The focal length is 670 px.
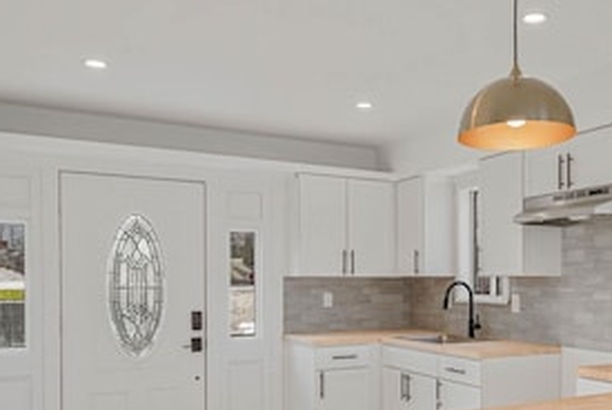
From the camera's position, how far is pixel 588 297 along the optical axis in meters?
3.84

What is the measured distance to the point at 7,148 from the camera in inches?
188

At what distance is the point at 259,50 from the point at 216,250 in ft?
6.83

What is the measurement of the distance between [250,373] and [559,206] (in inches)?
111

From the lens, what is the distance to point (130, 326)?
501 cm

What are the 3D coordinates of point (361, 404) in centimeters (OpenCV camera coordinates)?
(41, 146, 482)

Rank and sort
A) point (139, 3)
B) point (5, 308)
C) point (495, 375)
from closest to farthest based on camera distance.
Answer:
point (139, 3), point (495, 375), point (5, 308)

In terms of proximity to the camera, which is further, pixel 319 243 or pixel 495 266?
pixel 319 243

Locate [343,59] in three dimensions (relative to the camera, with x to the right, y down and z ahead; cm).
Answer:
(22, -74, 361)

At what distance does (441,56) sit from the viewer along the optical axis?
3500 millimetres

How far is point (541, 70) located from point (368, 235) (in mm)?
2231

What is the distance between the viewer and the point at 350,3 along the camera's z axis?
9.53 ft

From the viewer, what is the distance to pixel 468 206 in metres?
5.16

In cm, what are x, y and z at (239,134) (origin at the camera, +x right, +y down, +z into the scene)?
(-46, -51, 537)

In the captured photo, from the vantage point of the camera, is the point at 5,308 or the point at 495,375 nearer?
the point at 495,375

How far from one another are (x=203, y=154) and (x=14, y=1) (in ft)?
6.63

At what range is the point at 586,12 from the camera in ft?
9.14

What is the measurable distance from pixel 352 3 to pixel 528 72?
1240 mm

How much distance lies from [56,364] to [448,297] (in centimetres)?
275

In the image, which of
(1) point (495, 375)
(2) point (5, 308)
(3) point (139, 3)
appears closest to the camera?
(3) point (139, 3)

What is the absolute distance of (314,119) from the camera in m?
4.92

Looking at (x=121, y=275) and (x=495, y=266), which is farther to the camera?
(x=121, y=275)

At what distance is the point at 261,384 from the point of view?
528 cm
